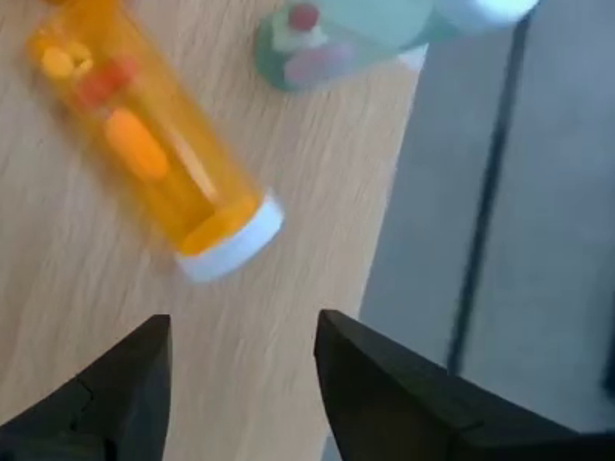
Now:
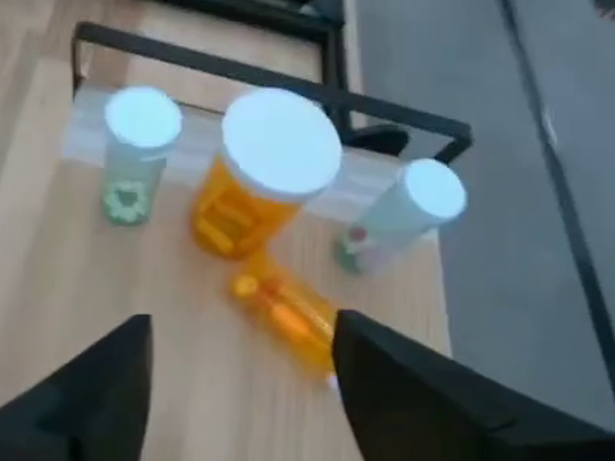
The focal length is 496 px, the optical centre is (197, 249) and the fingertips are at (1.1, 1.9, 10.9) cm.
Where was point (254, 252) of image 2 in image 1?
out of view
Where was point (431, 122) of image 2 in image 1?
out of view
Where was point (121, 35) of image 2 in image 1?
out of view
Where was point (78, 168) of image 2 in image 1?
out of view
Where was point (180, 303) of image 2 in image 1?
out of view
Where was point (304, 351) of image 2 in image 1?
[152, 202]
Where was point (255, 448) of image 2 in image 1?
[20, 355]
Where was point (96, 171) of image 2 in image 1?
out of view
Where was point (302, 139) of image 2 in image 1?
out of view
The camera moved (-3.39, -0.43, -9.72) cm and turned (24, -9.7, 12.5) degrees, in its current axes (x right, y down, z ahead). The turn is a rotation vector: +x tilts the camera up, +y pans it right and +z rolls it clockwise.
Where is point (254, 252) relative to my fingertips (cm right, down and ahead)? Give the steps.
Same point in image 1: out of view, so can't triangulate
Depth by eye ≈ 22.1 cm
Right of the camera = (x − centre x) × depth / focal length = (254 − 197) × 22.1 / 496 = 2.5 cm
Down from the camera = (y − centre y) × depth / focal length = (252 − 249) × 22.1 / 496 = 0.1 cm
From the fingertips = (right, down, depth) − fingertips = (2.5, 0.1, 22.1) − (1.1, 1.9, 10.9) = (1.4, -1.8, 11.2) cm
Between the fingers? no
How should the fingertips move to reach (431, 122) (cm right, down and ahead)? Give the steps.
Same point in image 1: out of view, so can't triangulate
Depth by eye ≈ 25.3 cm
Right of the camera = (x − centre x) × depth / focal length = (431 − 197) × 25.3 / 496 = 11.9 cm
Down from the camera = (y − centre y) × depth / focal length = (122 − 249) × 25.3 / 496 = -6.5 cm
From the fingertips = (right, down, depth) − fingertips = (11.9, -6.5, 25.3) − (1.1, 1.9, 10.9) = (10.8, -8.4, 14.4) cm
Between the fingers? no
